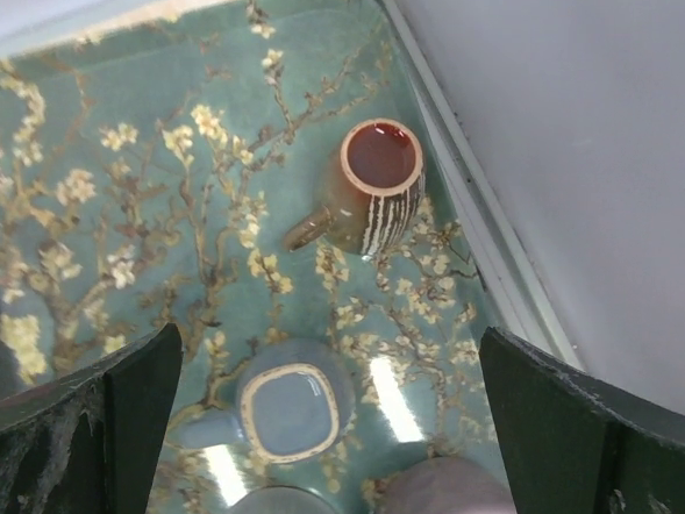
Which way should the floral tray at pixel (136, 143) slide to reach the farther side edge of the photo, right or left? Right.
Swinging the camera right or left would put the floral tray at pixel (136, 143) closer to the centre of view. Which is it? Left.
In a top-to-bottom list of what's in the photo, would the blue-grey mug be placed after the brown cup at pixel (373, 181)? Yes.
